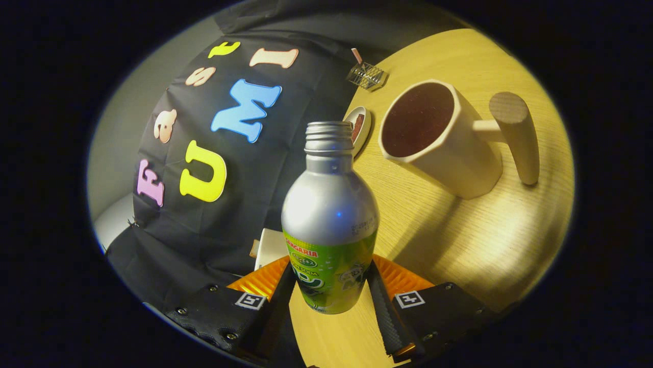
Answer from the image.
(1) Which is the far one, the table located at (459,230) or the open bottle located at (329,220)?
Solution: Looks like the table.
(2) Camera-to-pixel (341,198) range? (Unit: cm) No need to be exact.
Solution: Maybe 9cm.
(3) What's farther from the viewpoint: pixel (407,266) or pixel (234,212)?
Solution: Pixel (234,212) is further away.
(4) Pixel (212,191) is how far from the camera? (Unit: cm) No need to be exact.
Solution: Pixel (212,191) sits about 67cm away.
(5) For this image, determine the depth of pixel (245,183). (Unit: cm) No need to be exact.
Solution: 69cm, roughly.
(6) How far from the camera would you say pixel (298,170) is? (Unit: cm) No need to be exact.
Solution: Looks like 73cm.
